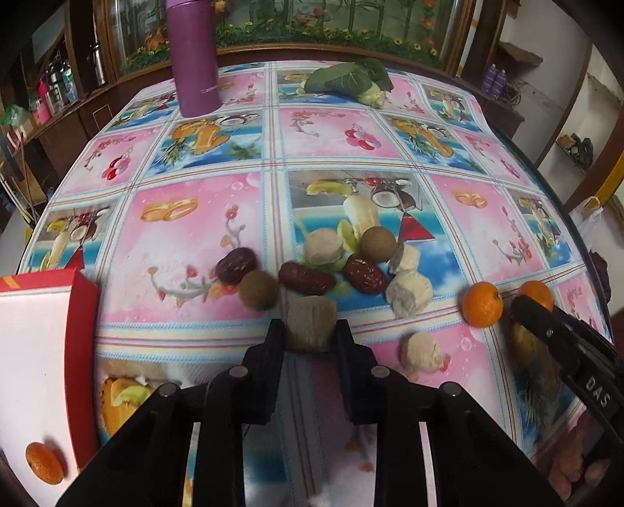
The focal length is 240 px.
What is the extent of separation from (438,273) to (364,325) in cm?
7.1

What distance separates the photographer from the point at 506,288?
155mm

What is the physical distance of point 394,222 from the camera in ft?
0.579

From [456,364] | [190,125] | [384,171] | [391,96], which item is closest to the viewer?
[456,364]

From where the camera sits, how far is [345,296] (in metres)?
0.142

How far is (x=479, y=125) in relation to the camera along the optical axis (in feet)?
1.171

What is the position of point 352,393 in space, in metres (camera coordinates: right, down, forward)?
(0.014, 0.042, 0.069)

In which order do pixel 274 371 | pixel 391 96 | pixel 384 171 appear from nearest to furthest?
pixel 274 371
pixel 384 171
pixel 391 96

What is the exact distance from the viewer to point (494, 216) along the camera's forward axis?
20.0 cm

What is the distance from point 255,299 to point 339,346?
5.0 cm

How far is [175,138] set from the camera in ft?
0.743

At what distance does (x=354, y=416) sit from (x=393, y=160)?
23.2 centimetres

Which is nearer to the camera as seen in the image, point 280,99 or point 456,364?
point 456,364

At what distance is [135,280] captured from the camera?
13.4 centimetres

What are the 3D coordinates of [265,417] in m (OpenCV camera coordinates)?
(-0.014, 0.048, 0.063)

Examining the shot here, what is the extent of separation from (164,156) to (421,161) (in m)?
0.280

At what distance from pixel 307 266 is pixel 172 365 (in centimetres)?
9.8

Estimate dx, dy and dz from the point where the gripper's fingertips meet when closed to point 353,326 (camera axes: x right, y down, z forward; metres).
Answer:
(0.025, 0.001, 0.002)

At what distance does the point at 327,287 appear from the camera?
5.38 inches

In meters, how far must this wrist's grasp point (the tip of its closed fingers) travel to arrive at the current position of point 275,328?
0.028

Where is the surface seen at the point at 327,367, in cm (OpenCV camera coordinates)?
(1.0, 5.5, 12.0)

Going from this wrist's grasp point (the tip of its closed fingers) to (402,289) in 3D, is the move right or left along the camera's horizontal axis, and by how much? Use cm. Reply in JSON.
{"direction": "right", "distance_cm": 5.1}

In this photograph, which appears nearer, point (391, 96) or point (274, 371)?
point (274, 371)

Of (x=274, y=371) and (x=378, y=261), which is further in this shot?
(x=378, y=261)

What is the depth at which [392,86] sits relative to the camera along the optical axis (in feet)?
0.954

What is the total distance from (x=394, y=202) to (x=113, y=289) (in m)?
0.229

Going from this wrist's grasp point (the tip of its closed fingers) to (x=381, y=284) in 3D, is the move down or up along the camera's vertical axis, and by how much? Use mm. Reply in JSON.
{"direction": "up", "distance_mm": 23}
